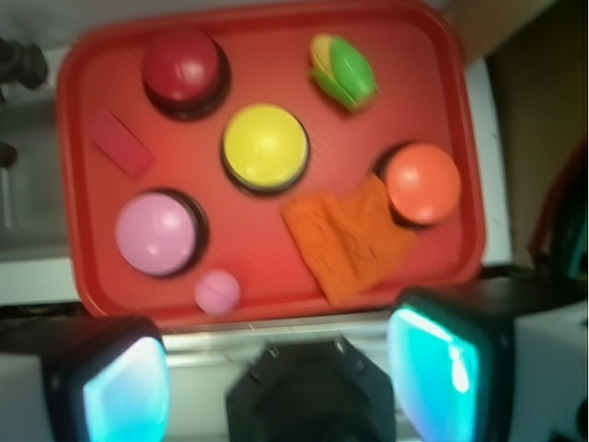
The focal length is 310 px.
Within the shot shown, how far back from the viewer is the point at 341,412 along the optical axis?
0.203 metres

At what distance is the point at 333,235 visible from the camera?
11.15 inches

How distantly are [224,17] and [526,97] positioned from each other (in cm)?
31.2

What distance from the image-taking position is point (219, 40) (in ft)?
0.990

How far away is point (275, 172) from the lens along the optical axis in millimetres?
272

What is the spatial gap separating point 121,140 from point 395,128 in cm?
27.3

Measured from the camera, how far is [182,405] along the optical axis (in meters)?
0.291

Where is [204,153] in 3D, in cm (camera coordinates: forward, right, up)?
(30.1, -7.5, 7.2)

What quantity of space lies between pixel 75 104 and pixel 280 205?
0.236 metres

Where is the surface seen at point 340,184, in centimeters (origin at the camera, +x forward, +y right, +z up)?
(30.3, 6.0, 4.1)

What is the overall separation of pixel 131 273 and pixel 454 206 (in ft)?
1.051

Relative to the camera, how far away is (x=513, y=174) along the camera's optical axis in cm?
30.4

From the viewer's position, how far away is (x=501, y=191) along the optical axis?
31.3 cm

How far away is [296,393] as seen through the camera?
229mm

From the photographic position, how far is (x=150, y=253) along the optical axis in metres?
0.272

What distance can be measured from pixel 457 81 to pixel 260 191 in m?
0.231

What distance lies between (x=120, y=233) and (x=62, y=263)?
0.102 metres

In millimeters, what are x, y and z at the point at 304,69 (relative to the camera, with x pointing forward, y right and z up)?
(304, 25, 158)
